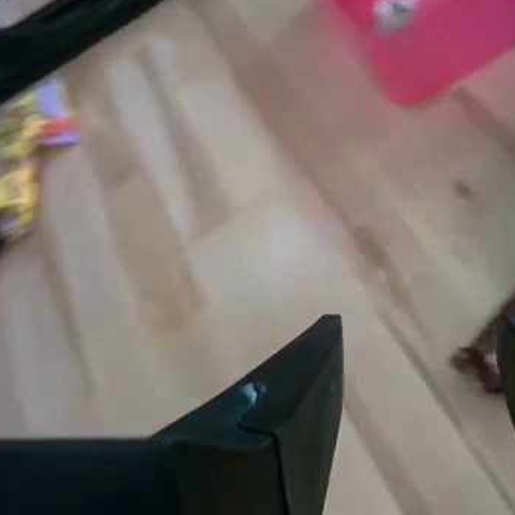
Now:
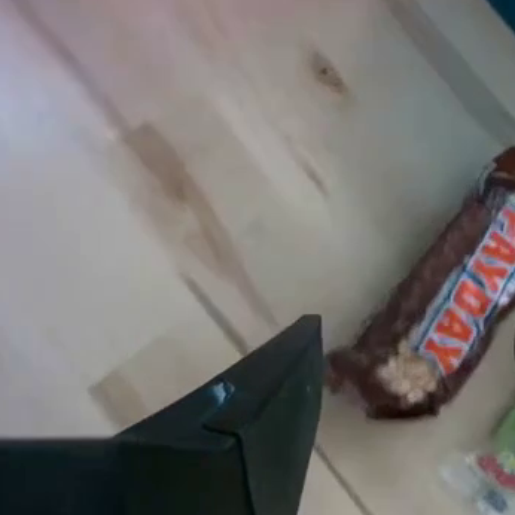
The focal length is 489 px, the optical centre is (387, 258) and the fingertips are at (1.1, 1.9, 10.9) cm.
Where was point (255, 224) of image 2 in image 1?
[420, 278]
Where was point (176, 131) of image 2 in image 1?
[377, 228]
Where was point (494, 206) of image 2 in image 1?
out of view
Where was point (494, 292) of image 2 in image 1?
out of view
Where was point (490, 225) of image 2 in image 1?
out of view
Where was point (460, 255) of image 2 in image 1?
out of view
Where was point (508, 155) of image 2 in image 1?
out of view
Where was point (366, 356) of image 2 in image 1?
[480, 349]
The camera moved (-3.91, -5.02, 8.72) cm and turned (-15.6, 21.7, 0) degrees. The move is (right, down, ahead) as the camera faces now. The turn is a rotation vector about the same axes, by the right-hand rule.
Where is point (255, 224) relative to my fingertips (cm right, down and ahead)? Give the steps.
In image 1: (420, 278)
Lens distortion: small
Without the rotation = (420, 278) rotated by (15.6, -21.7, 0) degrees = (227, 139)
Disparity in y = 139 - 224 = -85 px
Pixels from centre = 139 - 258 = -119 px
Depth = (focal length * move down - pixels from centre * move ahead) / disparity = (489 * (-5.02) - (-119) * 8.72) / (-85) = (-2454.78 - (-1037.68)) / (-85) = -1417.1 / (-85) = 16.7 cm
Right of the camera = (x - centre x) * depth / focal length = (255 - 387) * 16.7 / 489 = -4.5 cm
Down from the camera = (y - centre y) * depth / focal length = (224 - 258) * 16.7 / 489 = -1.2 cm
From the fingertips = (right, down, depth) - fingertips = (-4.5, -1.2, 16.7) - (1.1, 1.9, 10.9) = (-5.6, -3.1, 5.8) cm
Would the fingertips close on that exact spot? no
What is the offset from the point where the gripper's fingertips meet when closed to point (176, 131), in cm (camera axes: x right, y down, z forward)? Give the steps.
In image 1: (377, 228)
Lens distortion: small
Without the rotation = (377, 228) rotated by (15.6, -21.7, 0) degrees = (173, 78)
Disparity in y = 78 - 131 = -53 px
Pixels from centre = 78 - 258 = -180 px
Depth = (focal length * move down - pixels from centre * move ahead) / disparity = (489 * (-5.02) - (-180) * 8.72) / (-53) = (-2454.78 - (-1569.6)) / (-53) = -885.18 / (-53) = 16.7 cm
Right of the camera = (x - centre x) * depth / focal length = (176 - 387) * 16.7 / 489 = -7.2 cm
Down from the camera = (y - centre y) * depth / focal length = (131 - 258) * 16.7 / 489 = -4.3 cm
From the fingertips = (right, down, depth) - fingertips = (-7.2, -4.3, 16.7) - (1.1, 1.9, 10.9) = (-8.3, -6.2, 5.8) cm
Would the fingertips close on that exact spot? no
